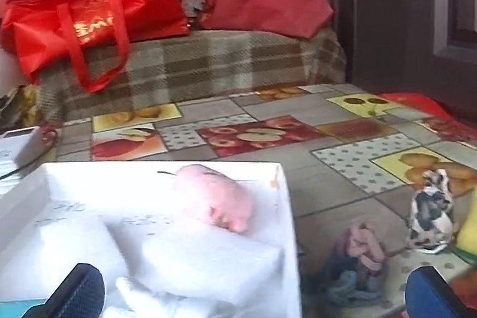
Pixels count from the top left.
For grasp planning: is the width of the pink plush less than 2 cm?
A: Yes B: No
B
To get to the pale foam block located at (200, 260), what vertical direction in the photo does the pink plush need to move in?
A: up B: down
B
